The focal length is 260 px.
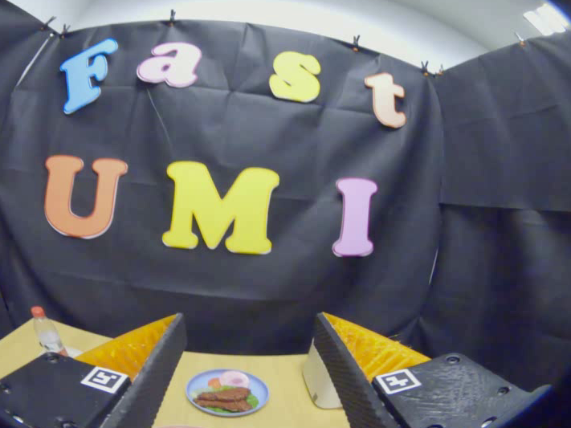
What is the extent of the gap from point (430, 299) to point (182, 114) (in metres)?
1.25

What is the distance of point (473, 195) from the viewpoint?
31.08 inches

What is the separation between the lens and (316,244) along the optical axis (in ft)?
2.79

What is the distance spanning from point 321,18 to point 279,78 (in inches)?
21.88

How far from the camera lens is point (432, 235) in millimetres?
941

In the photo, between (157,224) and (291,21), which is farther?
(291,21)

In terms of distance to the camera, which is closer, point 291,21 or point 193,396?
point 193,396

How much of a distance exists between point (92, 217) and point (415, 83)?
147.5 centimetres

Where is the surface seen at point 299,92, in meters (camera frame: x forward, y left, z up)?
(0.865, -0.064, 0.515)

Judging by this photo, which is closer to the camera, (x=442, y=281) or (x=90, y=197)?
(x=90, y=197)

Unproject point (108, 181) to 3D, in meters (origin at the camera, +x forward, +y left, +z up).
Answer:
(0.668, 0.554, 0.117)

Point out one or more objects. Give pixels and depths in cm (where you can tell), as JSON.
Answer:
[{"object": "wooden table", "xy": [293, 426]}, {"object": "white container", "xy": [319, 388], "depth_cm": 49.1}, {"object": "red cap", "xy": [38, 312]}]

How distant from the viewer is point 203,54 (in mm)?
762

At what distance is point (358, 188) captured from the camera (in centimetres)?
89.2

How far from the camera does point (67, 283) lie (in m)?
0.61

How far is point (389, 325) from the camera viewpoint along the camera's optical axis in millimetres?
931

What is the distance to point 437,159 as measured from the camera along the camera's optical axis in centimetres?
95.0

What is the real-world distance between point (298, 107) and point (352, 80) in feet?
1.07
